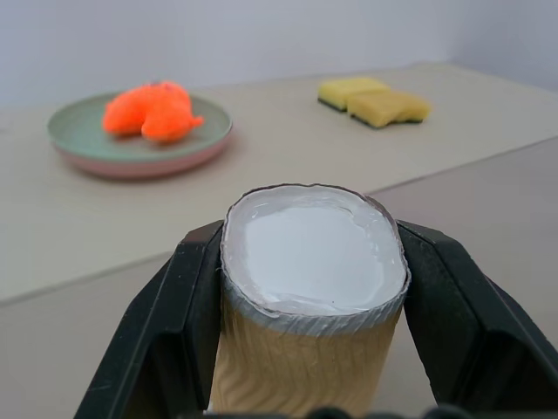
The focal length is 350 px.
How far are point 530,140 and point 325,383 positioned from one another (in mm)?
522

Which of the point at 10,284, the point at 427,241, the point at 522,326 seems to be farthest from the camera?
the point at 10,284

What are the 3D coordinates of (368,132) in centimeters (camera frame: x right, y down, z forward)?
(11.9, -10.5, 45.9)

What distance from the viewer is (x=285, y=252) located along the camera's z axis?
0.088 metres

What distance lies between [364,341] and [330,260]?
0.067ft

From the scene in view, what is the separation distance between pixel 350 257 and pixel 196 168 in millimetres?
283

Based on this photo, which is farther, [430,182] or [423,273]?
[430,182]

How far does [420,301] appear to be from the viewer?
8.0 cm

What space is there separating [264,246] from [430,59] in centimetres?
92.4

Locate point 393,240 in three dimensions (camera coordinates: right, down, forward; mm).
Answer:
(30, 8, 91)

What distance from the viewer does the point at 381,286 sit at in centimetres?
7.9

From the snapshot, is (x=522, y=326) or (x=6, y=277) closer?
(x=522, y=326)

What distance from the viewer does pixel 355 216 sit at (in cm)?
10.0

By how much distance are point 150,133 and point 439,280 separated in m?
0.328

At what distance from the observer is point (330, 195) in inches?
4.17

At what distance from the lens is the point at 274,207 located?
4.04 inches

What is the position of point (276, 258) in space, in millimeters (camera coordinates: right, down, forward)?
(-1, 12, 86)

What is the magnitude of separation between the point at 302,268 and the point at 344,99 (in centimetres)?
47.0

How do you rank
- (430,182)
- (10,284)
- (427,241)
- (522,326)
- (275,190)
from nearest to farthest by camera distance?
(522,326), (427,241), (275,190), (10,284), (430,182)

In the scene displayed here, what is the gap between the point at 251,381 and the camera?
0.085m

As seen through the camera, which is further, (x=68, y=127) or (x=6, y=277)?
(x=68, y=127)

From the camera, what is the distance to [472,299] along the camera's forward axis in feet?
0.207

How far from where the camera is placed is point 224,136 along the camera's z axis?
35.6 cm
